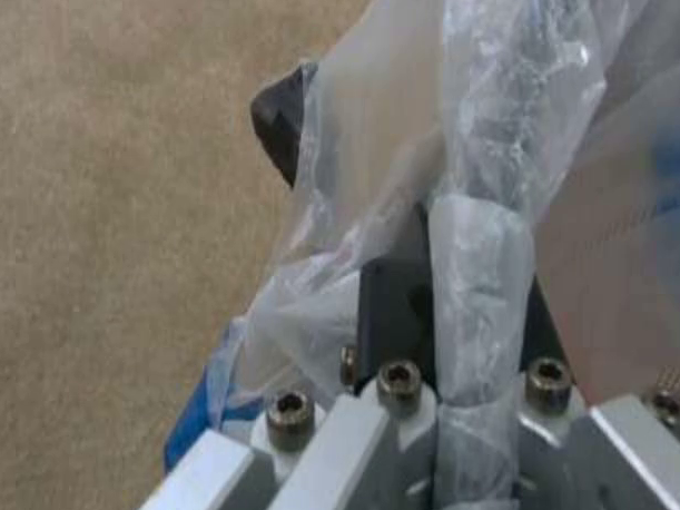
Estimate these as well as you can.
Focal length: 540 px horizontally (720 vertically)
### is the camera less than 0.2 meters away from the spot at pixel <137, 325>
no

### How far does the spot at pixel <257, 61> lie from the point of view of this shot?
It's roughly 0.653 meters from the lens.

### quick q: the spot at pixel <232, 229> farther from cam than the spot at pixel <70, 419>?
yes

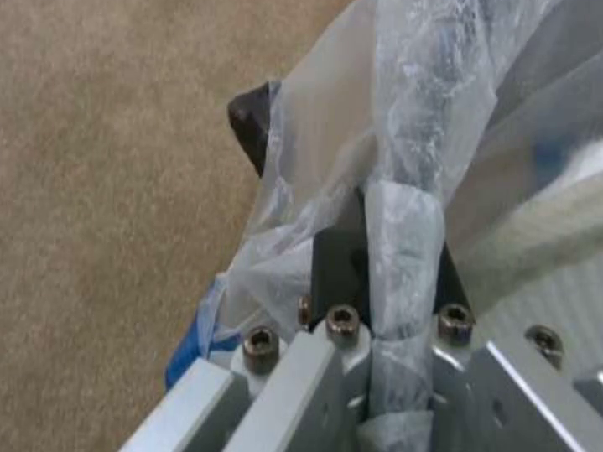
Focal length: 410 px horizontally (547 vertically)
### is the camera less than 0.3 meters away from the spot at pixel <111, 272>
no

### How far does the spot at pixel <75, 335> lie from the point of view of this shot?
It's roughly 0.339 meters from the lens.

### quick q: the spot at pixel <314, 0> farther from cam than the spot at pixel <157, 220>?
yes

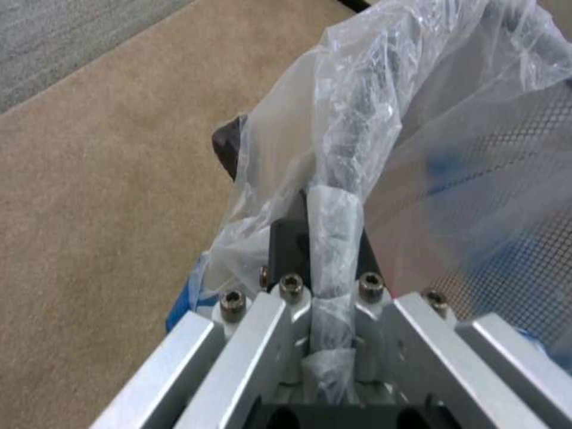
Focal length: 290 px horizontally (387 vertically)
### is the camera less than 0.5 meters away from the spot at pixel <427, 187>
yes

### How far does the spot at pixel <478, 233> lie from the point of view of this shot?
It's roughly 0.198 meters from the lens.

### quick q: the spot at pixel <98, 281> farther from cam than the spot at pixel <146, 134>?
no

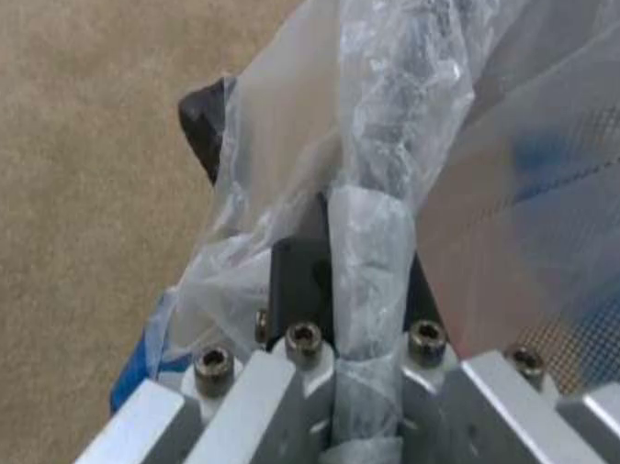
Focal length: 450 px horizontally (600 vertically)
### is the camera less than 0.3 meters away from the spot at pixel <58, 166>
no

### How far does the spot at pixel <9, 257> lie from the point of view of this shot?
It's roughly 0.410 meters from the lens.

### quick q: the spot at pixel <2, 312> farther from cam than the spot at pixel <600, 361>?
yes

